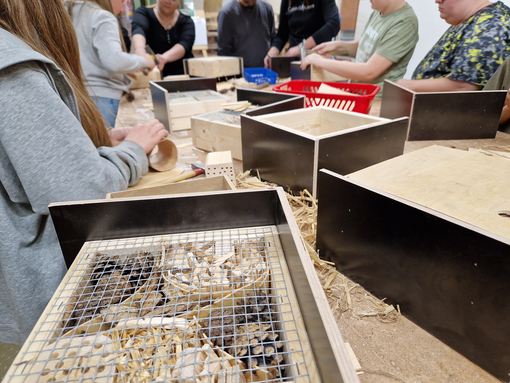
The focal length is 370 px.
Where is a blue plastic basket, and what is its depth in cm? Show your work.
Pixel: (260, 75)
Endpoints: (243, 72), (277, 76)
Apparent size = sqrt((277 - 243)**2 + (76 - 72)**2) = 34 px
Real size ~ 18.2 cm
Depth = focal length * real size / apparent size = 370 * 18.2 / 34 = 198.1 cm
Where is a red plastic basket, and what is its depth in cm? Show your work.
Pixel: (333, 100)
Endpoints: (273, 88), (373, 99)
Apparent size = sqrt((373 - 273)**2 + (99 - 88)**2) = 101 px
Real size ~ 33.8 cm
Depth = focal length * real size / apparent size = 370 * 33.8 / 101 = 123.8 cm
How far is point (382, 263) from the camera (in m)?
0.614
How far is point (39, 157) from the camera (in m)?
0.660
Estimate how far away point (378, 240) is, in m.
0.611
